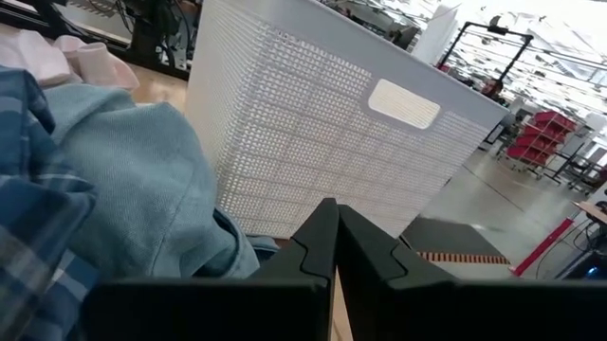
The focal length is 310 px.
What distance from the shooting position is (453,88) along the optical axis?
11.07 inches

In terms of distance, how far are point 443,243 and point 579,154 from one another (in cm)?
364.6

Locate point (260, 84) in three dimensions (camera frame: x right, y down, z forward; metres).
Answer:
(-0.032, -0.064, 0.229)

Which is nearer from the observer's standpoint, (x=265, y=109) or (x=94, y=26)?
(x=265, y=109)

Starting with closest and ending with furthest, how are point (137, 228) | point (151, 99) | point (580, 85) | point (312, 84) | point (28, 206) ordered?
1. point (28, 206)
2. point (137, 228)
3. point (312, 84)
4. point (151, 99)
5. point (580, 85)

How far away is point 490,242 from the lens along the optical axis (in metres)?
2.892

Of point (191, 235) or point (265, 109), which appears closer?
point (191, 235)

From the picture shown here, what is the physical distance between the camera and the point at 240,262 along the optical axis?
0.203 meters

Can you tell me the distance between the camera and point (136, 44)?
0.626 metres

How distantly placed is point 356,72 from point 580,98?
227.65 inches

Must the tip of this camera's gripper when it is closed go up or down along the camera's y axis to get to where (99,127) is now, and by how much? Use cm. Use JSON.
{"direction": "up", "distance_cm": 4.2}

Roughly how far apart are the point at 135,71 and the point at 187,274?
0.570m

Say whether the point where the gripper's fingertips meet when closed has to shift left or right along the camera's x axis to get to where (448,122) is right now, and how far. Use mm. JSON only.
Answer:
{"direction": "right", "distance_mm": 134}

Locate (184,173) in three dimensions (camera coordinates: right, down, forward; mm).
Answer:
(-72, 2, 186)

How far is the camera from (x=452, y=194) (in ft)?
11.984

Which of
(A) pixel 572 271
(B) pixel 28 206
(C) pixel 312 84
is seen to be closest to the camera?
(B) pixel 28 206

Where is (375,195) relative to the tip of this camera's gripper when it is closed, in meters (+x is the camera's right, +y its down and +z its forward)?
(0.070, 0.009, 0.232)

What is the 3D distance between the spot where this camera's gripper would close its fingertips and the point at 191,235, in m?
0.092

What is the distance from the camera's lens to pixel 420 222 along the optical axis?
8.715 feet

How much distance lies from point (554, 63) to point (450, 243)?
3816 mm

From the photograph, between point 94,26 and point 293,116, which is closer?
point 293,116

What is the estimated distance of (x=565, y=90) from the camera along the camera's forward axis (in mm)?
4442

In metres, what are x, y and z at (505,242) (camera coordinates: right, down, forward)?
(2.009, 0.711, 3.023)

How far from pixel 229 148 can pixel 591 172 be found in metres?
5.930

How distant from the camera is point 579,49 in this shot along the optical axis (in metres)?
4.249

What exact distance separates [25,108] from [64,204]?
0.181 feet

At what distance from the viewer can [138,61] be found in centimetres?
63.9
